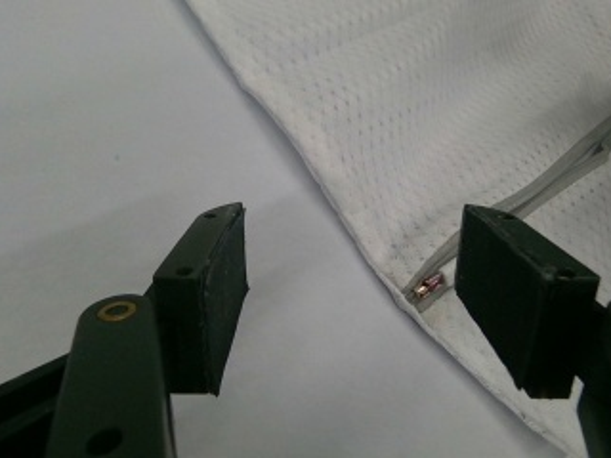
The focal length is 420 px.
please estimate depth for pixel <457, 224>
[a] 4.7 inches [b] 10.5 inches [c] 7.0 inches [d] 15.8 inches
c

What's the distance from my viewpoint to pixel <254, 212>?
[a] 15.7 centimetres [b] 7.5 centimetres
a

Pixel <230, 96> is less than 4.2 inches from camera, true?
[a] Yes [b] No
b

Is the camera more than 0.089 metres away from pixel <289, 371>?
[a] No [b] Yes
b

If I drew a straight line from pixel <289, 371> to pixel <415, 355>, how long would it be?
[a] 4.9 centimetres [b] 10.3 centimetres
a

